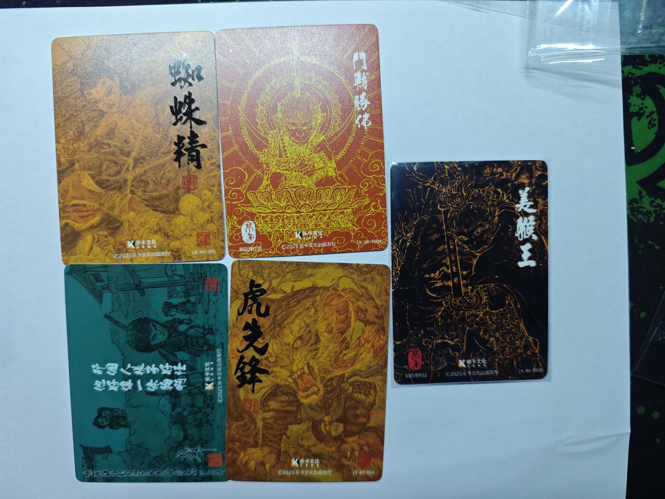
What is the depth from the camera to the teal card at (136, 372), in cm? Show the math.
Edges: (146, 263), (146, 481)
True size parallel to the image plane: about 8.7 cm
Size in pixels = 481 - 263 = 218 px
Focal length: about 440 px
Depth = focal length * true size / size in pixels = 440 * 8.7 / 218 = 17.6 cm
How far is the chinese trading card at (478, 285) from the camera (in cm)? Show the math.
Edges: (469, 162), (469, 382)
True size parallel to the image plane: about 8.8 cm
Size in pixels = 382 - 162 = 220 px
Depth = focal length * true size / size in pixels = 440 * 8.8 / 220 = 17.6 cm
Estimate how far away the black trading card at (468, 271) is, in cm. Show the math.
Edges: (468, 161), (468, 382)
True size parallel to the image plane: about 8.8 cm
Size in pixels = 382 - 161 = 221 px
Depth = focal length * true size / size in pixels = 440 * 8.8 / 221 = 17.5 cm
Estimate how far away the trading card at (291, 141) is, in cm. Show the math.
Edges: (301, 26), (301, 255)
True size parallel to the image plane: about 9.0 cm
Size in pixels = 255 - 26 = 229 px
Depth = focal length * true size / size in pixels = 440 * 9.0 / 229 = 17.3 cm
